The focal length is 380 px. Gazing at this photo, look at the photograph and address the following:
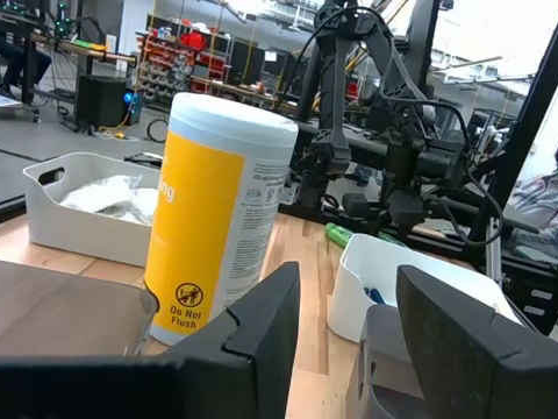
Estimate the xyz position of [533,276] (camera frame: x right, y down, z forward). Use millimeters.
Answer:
(542, 143, 750)

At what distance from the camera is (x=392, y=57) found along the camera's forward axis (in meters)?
0.609

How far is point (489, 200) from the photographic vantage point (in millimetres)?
684

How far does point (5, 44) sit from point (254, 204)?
3.938m

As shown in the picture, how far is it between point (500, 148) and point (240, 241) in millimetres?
598

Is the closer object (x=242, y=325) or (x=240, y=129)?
(x=242, y=325)

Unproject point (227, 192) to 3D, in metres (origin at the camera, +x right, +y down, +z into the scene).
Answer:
(-0.039, -0.013, 0.299)

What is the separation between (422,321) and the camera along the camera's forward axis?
0.271 feet

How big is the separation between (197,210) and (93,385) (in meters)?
0.270

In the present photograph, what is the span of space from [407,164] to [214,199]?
42.0 centimetres

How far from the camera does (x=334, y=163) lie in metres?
0.666

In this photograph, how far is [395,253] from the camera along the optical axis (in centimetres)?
52.8

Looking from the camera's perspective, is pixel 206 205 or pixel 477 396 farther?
pixel 206 205

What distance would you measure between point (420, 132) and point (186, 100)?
41.8 cm

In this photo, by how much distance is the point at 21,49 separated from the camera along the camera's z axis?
131.68 inches

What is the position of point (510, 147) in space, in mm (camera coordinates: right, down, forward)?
(437, -118, 669)

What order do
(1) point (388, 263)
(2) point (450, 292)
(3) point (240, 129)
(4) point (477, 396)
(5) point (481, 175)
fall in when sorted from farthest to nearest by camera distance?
(5) point (481, 175) > (1) point (388, 263) > (3) point (240, 129) > (2) point (450, 292) > (4) point (477, 396)

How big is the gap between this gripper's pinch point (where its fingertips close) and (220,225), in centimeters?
21.2

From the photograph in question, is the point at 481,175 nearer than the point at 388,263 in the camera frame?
No

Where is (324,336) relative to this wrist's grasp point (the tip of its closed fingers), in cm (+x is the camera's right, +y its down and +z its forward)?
(3.0, 12.0, 30.1)

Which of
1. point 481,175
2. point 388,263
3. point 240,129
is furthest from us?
point 481,175

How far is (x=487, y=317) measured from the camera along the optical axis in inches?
2.67

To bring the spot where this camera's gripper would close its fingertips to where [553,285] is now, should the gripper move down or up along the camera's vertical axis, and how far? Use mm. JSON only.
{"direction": "down", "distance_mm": 145}

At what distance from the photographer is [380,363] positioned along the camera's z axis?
1.065ft

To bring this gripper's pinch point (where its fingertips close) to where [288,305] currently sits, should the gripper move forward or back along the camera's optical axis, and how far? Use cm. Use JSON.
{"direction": "back", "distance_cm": 2.4}

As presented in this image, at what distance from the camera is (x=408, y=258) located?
0.527 meters

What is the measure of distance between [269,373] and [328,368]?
326 millimetres
